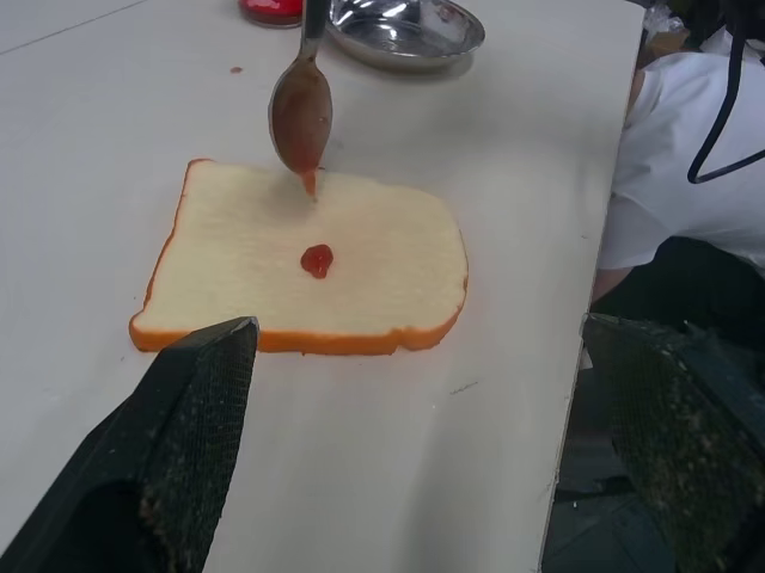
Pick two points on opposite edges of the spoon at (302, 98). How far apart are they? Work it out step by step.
Actual size ≈ 2.5 cm
Edges: (271, 98), (330, 98)
Size in the image = 330 - 271 = 59 px
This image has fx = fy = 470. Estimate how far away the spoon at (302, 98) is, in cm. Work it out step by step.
Distance from the camera = focal length × actual size / size in the image = 470 × 2.5 / 59 = 19.9 cm
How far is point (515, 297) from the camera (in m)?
0.228
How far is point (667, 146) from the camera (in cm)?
71.0
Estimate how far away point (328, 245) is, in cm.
21.9
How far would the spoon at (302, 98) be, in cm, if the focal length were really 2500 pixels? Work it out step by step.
Distance from the camera = focal length × actual size / size in the image = 2500 × 2.5 / 59 = 105.9 cm
